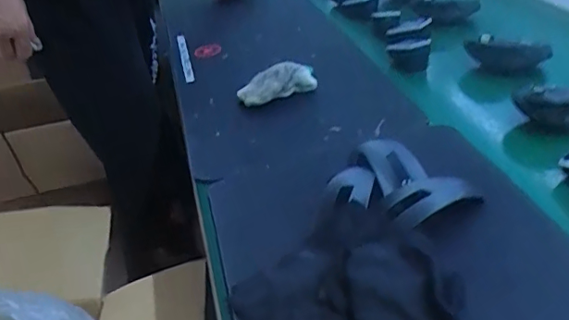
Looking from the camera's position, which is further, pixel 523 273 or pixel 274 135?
pixel 274 135

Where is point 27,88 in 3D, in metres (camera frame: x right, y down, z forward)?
(-0.945, -0.263, 1.934)

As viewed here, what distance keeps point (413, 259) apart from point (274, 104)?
0.368 meters

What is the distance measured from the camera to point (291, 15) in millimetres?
1021

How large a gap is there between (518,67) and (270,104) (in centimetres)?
35.2

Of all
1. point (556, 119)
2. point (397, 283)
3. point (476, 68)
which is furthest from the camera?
point (476, 68)

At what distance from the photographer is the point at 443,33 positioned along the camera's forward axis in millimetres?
903

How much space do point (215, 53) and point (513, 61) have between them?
0.485 m

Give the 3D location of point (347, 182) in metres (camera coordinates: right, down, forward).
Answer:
(0.062, 0.022, 0.509)

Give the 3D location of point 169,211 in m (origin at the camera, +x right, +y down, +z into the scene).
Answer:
(-0.335, 0.150, 1.529)

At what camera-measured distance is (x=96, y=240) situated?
0.885 metres

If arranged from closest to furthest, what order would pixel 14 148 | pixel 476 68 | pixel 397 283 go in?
pixel 397 283 < pixel 476 68 < pixel 14 148

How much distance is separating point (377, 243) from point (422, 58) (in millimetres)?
416

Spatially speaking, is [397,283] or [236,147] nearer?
[397,283]

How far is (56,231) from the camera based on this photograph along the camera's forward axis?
89.0cm

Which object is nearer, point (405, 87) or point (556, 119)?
point (556, 119)

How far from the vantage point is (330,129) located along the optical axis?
646mm

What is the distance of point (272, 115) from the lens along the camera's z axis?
2.343 ft

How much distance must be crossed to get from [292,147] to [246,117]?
0.359ft

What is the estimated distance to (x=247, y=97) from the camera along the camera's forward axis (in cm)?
72.0

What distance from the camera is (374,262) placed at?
428mm

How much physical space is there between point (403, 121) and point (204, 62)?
1.346ft

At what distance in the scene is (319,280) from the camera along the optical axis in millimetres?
435
